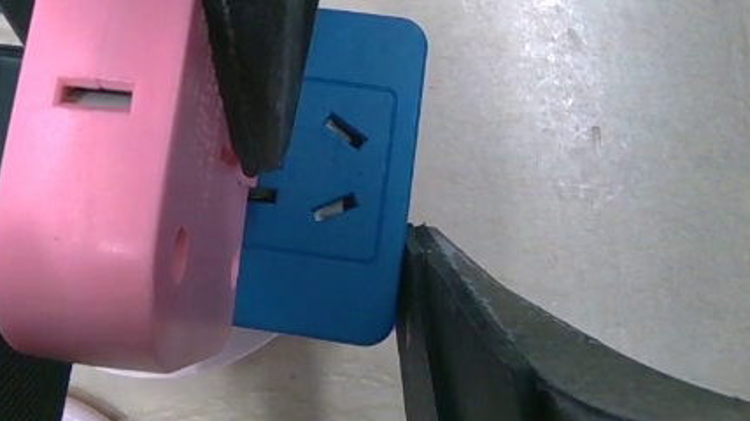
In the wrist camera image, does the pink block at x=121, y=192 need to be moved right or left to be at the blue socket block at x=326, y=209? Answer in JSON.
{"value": "right"}
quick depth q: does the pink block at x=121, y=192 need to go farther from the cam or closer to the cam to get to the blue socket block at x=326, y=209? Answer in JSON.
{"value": "farther"}
